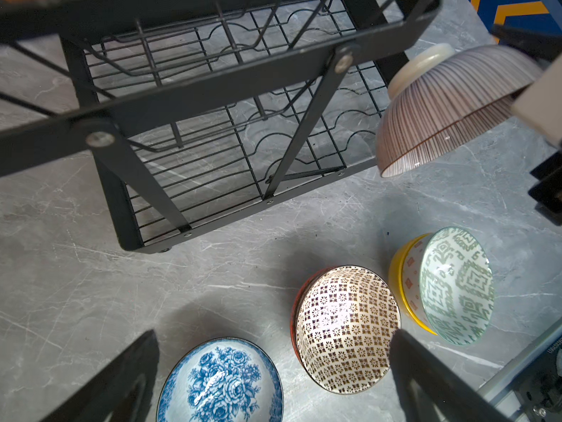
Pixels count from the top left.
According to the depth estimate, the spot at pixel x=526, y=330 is 36.8 cm from the camera.
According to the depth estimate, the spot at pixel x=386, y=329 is 26.9 cm from the camera.
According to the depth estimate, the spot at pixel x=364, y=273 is 26.1 cm from the camera.
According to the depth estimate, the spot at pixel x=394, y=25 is 9.8 cm from the camera.
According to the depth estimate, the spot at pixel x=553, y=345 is 36.6 cm from the camera.
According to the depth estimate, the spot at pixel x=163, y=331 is 28.1 cm from the camera.
